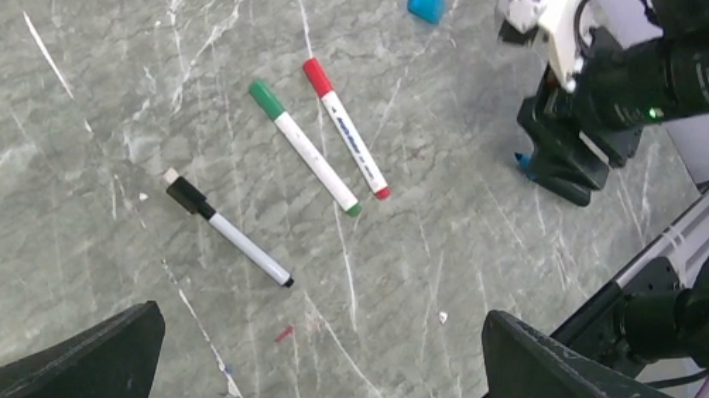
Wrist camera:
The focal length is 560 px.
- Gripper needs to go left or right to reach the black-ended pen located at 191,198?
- I'd say left.
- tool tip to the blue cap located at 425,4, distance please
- Around 43.6 centimeters, I'd say.
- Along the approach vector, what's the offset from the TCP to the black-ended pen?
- 17.6 centimeters forward.
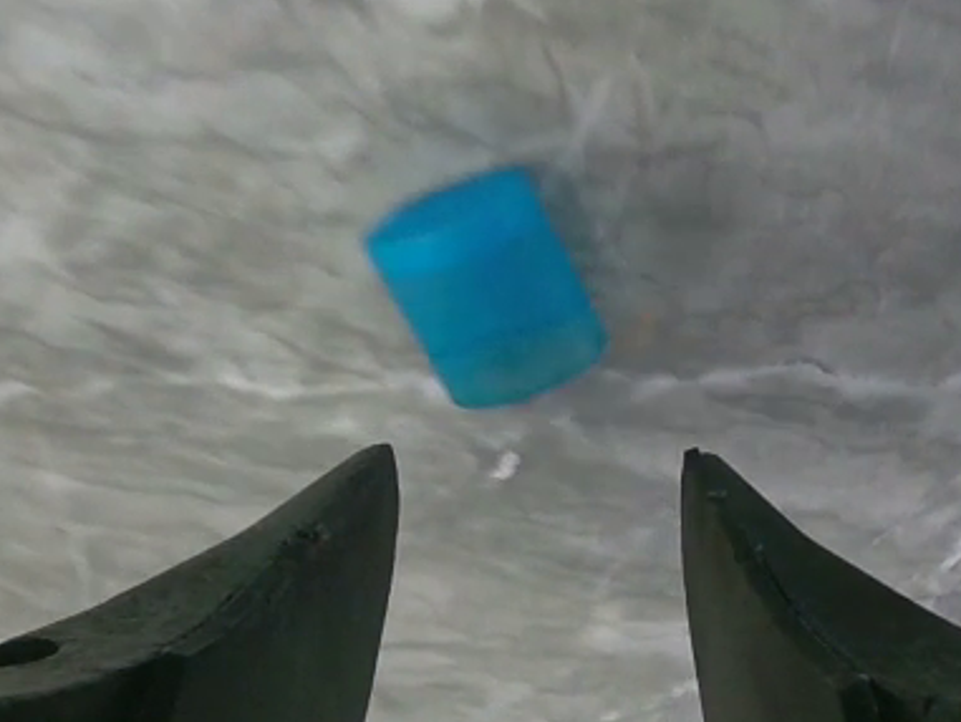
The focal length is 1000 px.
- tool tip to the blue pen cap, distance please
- Around 3.3 centimeters, I'd say.
